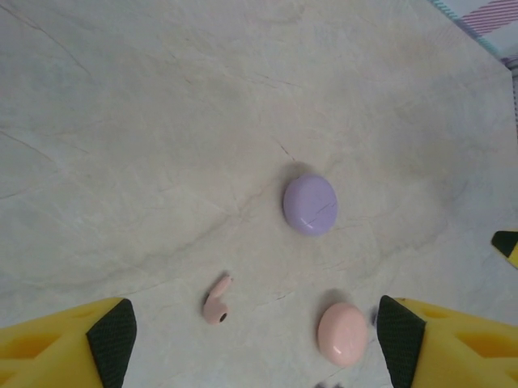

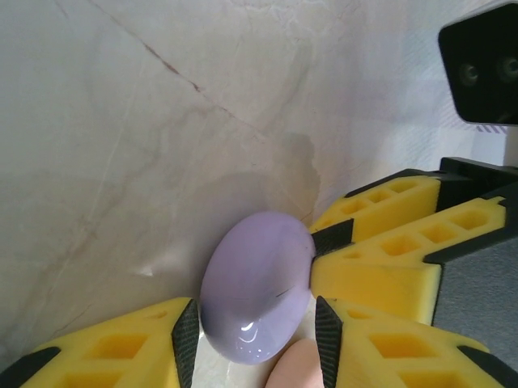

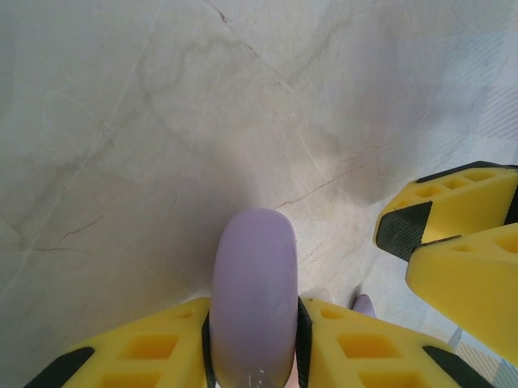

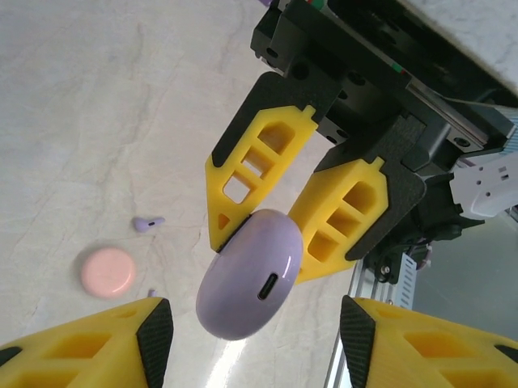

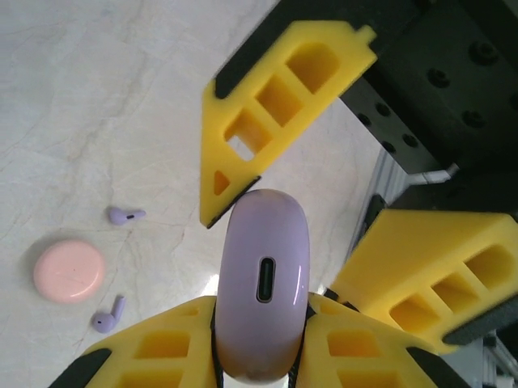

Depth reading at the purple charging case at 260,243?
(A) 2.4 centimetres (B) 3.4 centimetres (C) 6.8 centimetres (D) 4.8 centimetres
C
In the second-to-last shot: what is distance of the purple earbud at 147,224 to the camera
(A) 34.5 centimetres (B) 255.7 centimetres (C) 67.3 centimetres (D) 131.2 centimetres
A
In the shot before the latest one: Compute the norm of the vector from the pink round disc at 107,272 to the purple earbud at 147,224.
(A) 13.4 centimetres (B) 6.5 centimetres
B
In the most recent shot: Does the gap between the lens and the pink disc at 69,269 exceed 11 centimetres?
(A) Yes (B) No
A
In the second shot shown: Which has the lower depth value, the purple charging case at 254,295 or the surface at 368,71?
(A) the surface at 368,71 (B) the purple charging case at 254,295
B
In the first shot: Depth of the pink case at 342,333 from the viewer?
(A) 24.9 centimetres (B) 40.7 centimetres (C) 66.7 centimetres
A
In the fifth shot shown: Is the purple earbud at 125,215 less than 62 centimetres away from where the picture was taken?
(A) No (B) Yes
B
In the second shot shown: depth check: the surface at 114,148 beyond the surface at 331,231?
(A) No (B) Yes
A
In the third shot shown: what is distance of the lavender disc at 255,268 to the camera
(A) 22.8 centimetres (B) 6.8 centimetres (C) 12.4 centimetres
B
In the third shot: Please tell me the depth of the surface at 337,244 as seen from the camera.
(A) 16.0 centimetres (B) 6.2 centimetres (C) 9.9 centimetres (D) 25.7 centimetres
A
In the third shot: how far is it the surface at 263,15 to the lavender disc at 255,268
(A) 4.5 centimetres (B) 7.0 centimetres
B
